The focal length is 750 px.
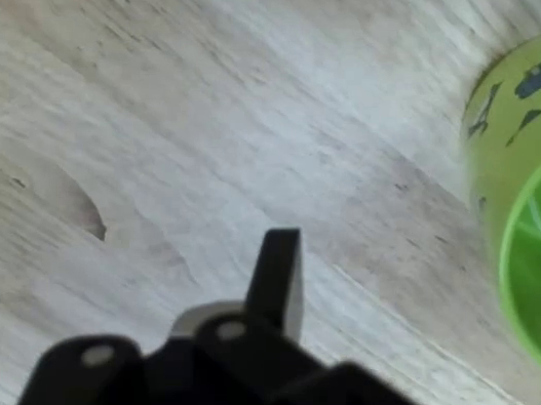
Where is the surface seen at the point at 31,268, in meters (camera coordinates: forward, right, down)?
(0.316, -0.094, 0.026)

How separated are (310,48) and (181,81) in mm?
49

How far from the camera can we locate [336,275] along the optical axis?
0.300 m

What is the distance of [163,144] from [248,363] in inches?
7.36

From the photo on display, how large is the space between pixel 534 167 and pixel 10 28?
0.630 ft

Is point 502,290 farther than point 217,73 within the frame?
No

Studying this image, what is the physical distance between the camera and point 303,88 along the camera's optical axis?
0.891ft

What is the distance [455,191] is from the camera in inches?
11.01

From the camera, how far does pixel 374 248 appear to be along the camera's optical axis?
29.4 cm

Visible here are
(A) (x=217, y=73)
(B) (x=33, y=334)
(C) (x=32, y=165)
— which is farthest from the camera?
(B) (x=33, y=334)

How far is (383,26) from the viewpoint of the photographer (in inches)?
10.19

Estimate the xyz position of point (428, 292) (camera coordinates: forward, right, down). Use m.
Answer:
(0.299, 0.064, 0.036)

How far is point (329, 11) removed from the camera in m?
0.259

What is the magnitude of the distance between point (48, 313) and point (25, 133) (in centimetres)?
7.7

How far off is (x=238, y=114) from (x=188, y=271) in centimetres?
6.9

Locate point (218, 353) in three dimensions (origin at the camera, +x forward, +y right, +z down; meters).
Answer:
(0.112, -0.007, 0.022)

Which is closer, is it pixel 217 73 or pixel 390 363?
pixel 217 73

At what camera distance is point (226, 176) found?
0.289 meters

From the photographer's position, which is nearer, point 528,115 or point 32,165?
point 528,115

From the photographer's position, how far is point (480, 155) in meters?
0.222

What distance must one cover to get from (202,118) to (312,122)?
0.132 feet

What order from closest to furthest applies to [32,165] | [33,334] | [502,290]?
[502,290] < [32,165] < [33,334]

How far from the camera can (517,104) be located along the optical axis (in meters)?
0.211
